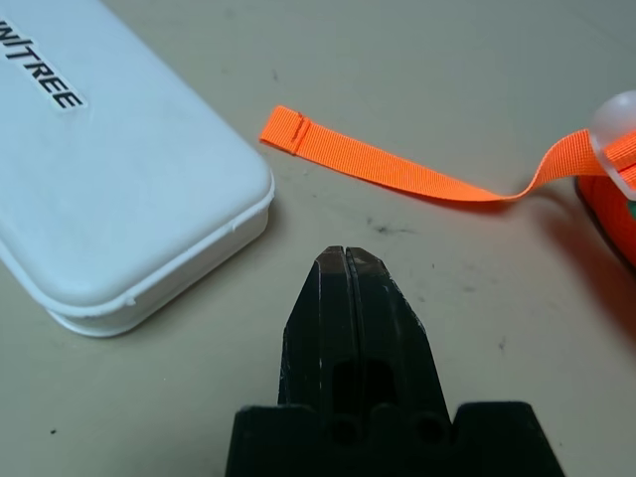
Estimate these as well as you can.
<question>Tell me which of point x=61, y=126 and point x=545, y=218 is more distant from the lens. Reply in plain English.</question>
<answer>Between point x=61, y=126 and point x=545, y=218, the greater distance from the camera belongs to point x=545, y=218.</answer>
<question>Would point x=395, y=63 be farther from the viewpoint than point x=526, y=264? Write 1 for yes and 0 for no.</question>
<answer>1</answer>
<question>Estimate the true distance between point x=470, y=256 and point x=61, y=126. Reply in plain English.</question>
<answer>The segment joining point x=470, y=256 and point x=61, y=126 has a length of 18.4 centimetres.</answer>
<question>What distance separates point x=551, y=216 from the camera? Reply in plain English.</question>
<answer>The depth of point x=551, y=216 is 22.1 centimetres.</answer>
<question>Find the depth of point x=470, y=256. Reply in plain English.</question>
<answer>The depth at point x=470, y=256 is 19.3 centimetres.</answer>
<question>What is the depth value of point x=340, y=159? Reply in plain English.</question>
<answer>The depth of point x=340, y=159 is 20.2 centimetres.</answer>
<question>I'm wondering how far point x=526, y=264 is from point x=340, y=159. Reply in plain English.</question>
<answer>The distance from point x=340, y=159 to point x=526, y=264 is 11.0 centimetres.</answer>
